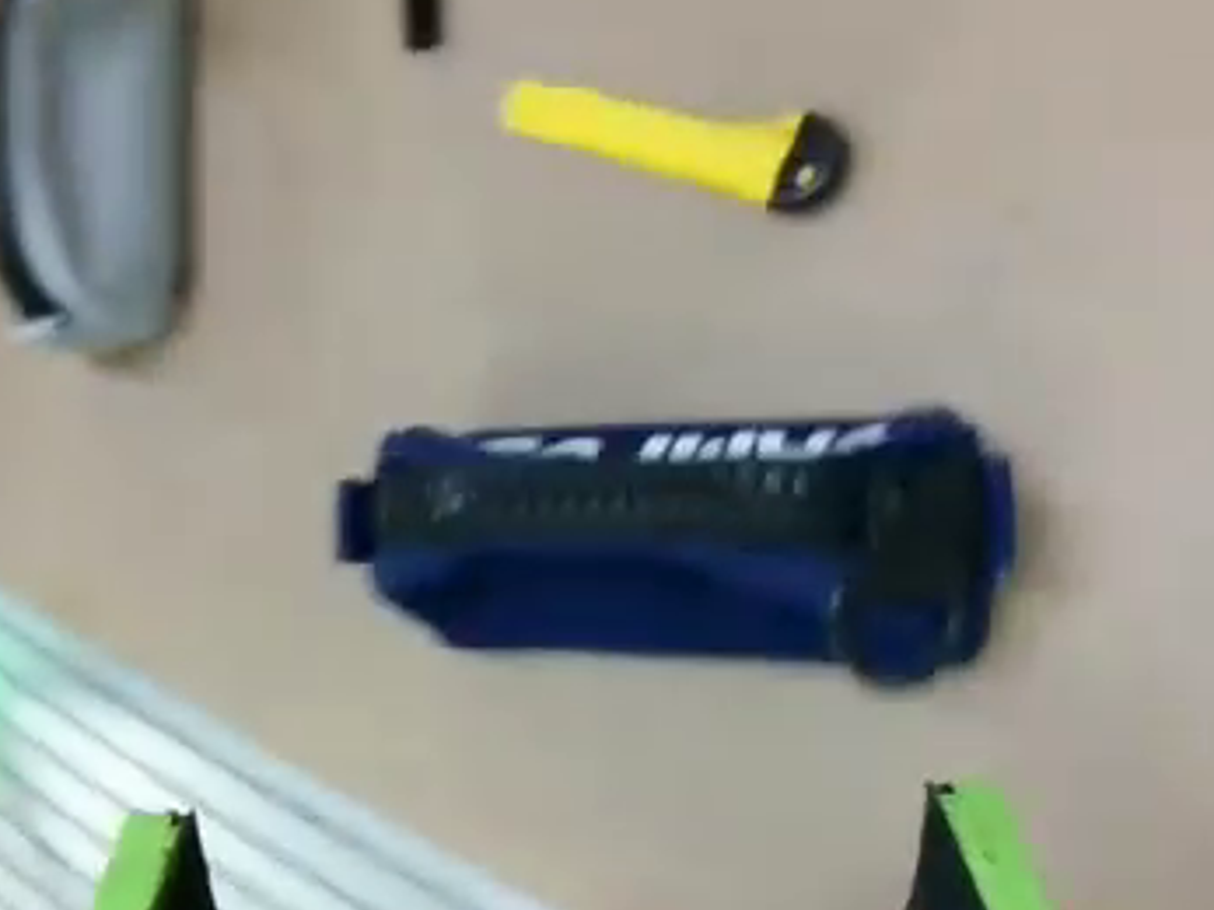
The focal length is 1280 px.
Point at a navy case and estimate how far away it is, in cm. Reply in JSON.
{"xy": [680, 540], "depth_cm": 35.7}
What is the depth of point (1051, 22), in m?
0.393
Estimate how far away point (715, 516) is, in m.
0.351
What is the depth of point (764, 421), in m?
0.432
